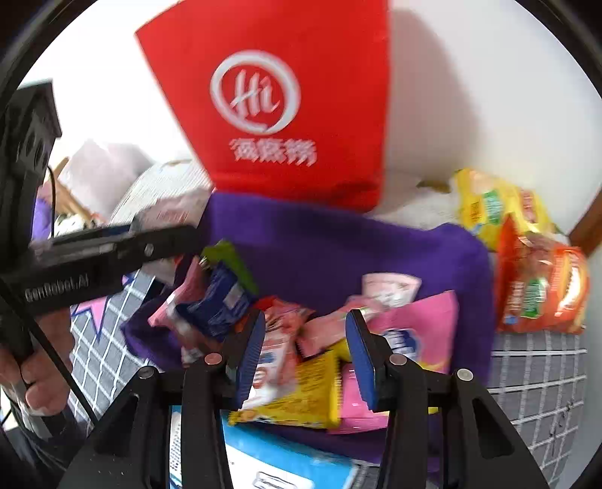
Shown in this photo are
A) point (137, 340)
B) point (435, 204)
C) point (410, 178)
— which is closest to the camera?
point (137, 340)

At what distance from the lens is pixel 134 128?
1.140 ft

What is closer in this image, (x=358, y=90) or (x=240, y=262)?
(x=358, y=90)

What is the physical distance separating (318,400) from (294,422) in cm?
2.5

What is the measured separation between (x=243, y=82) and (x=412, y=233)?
0.209m

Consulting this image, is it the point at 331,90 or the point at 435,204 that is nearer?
the point at 331,90

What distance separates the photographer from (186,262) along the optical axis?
0.650 feet

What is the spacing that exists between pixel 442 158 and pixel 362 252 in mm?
200

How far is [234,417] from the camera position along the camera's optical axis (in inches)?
4.74

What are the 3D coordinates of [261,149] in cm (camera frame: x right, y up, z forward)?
(-4.5, 10.9, 21.6)

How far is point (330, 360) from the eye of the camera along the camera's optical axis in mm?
164

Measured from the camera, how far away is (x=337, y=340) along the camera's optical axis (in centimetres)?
16.8

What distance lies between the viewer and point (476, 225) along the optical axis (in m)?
0.199

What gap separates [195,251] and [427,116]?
30.3cm

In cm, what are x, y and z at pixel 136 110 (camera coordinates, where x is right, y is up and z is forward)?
(-34.4, 29.7, 30.5)

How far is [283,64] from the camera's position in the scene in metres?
0.129

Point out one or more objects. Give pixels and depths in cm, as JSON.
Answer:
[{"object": "purple towel", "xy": [339, 256], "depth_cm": 23.5}]

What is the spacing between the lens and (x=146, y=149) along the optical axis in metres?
0.401
